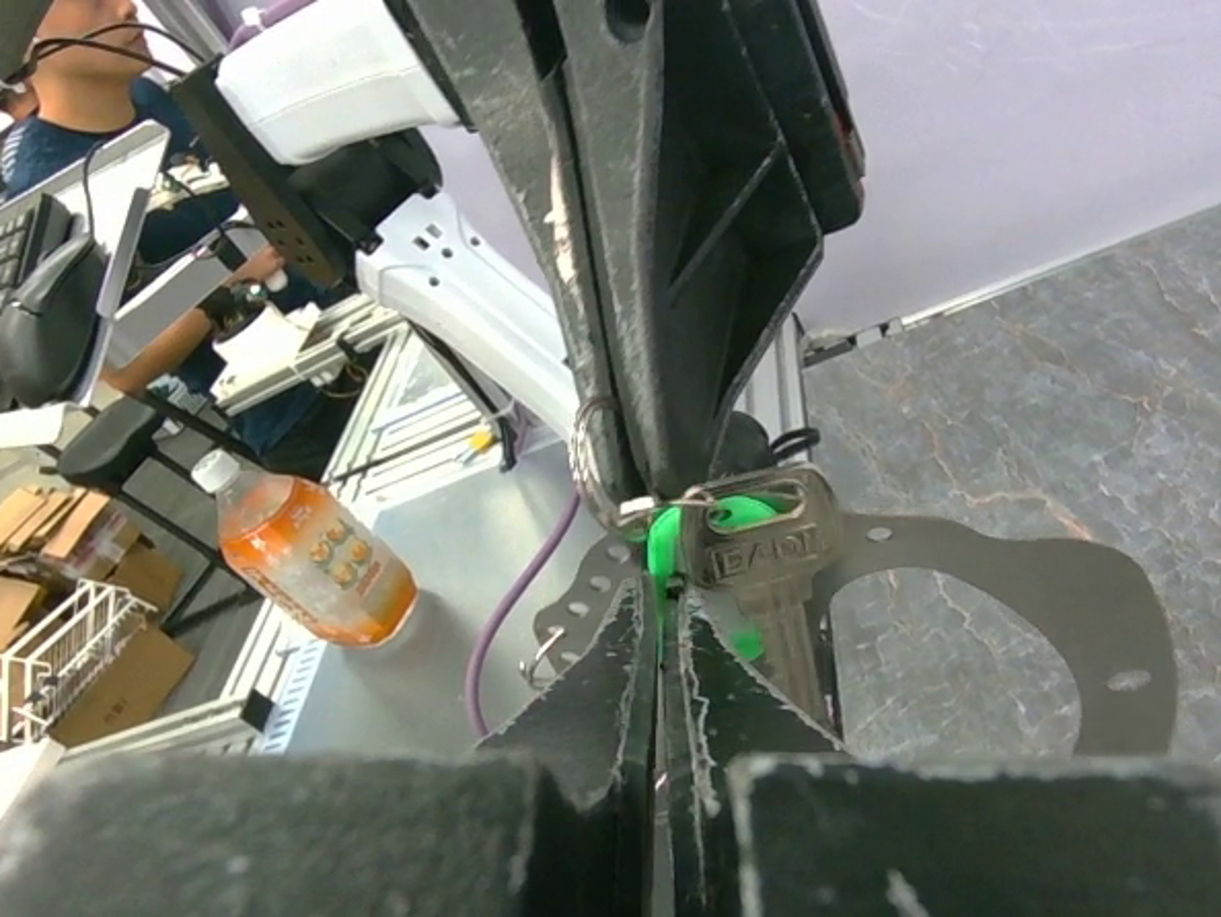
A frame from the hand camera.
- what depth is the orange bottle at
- Approx. 681 millimetres.
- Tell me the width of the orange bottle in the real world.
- Approx. 93 millimetres.
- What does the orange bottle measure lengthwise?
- Approx. 200 millimetres.
